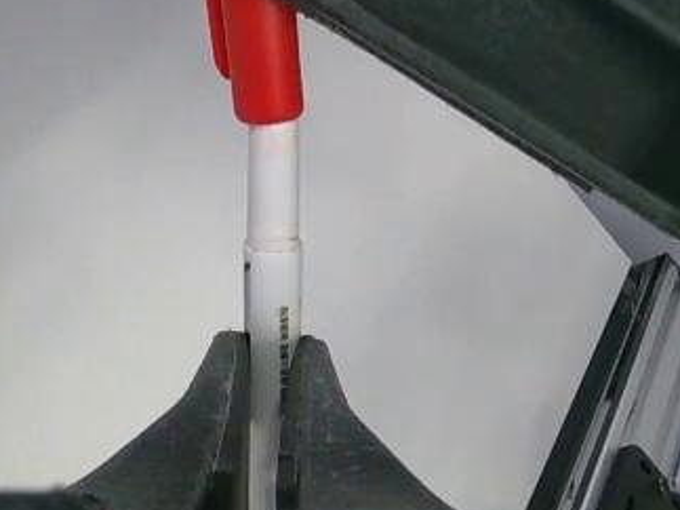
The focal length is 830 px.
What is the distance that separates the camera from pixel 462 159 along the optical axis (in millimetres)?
558

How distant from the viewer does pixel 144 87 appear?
0.417m

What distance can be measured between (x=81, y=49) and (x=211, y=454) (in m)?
0.353

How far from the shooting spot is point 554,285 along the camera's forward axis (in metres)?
0.569

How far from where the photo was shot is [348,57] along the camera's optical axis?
52.5 cm

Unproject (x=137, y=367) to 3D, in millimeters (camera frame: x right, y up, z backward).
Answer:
(-88, -49, -358)

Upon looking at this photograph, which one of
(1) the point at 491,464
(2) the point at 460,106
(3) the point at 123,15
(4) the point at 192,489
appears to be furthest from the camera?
(1) the point at 491,464

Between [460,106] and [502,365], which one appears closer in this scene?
[460,106]

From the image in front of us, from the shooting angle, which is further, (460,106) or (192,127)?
(192,127)

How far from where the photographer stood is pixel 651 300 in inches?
24.67

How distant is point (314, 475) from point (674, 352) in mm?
590

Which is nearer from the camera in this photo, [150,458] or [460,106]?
[150,458]

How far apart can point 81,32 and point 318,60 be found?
0.507ft

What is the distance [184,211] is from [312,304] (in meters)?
0.083

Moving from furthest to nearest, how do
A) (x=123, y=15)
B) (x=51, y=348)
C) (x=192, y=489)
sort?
(x=123, y=15), (x=51, y=348), (x=192, y=489)

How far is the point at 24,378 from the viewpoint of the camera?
0.325 metres

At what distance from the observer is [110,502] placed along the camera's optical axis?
0.076 metres

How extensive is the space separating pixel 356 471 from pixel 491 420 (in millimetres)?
410

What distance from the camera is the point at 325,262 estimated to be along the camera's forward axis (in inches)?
17.63

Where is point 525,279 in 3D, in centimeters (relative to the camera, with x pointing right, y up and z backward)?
(12.3, -1.6, -55.1)

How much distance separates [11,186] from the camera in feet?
1.159

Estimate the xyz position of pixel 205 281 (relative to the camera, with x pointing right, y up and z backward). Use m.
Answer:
(-0.065, -0.013, -0.396)

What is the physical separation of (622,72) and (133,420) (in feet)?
0.899
